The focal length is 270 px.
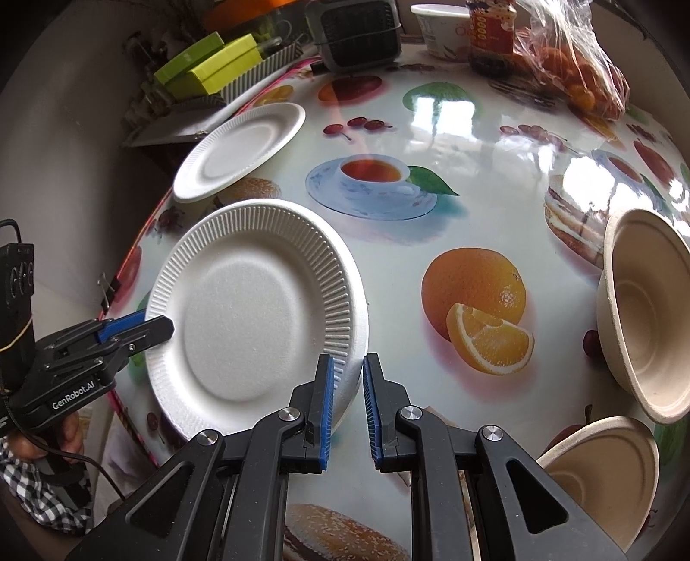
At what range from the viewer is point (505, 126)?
181 mm

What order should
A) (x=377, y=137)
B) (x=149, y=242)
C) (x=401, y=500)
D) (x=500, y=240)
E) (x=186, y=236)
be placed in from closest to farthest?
(x=401, y=500), (x=500, y=240), (x=186, y=236), (x=377, y=137), (x=149, y=242)

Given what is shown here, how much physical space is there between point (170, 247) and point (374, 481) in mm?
278

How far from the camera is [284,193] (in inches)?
8.28

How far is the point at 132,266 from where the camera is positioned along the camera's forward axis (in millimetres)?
254

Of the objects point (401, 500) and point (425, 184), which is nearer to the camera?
point (401, 500)

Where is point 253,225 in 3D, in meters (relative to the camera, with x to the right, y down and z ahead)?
(-0.061, -0.045, 0.167)

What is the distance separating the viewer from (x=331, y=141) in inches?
8.74

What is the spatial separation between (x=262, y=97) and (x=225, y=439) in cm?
43.0

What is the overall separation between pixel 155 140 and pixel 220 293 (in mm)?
635

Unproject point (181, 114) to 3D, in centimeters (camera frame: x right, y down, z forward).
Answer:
(-41.1, -45.0, 46.1)

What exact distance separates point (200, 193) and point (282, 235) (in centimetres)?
12.6

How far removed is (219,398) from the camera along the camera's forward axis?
0.148 m

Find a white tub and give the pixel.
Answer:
[439, 21]

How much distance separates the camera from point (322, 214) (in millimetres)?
190

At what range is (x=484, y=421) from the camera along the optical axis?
0.376 ft

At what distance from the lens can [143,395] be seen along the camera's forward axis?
0.179 m
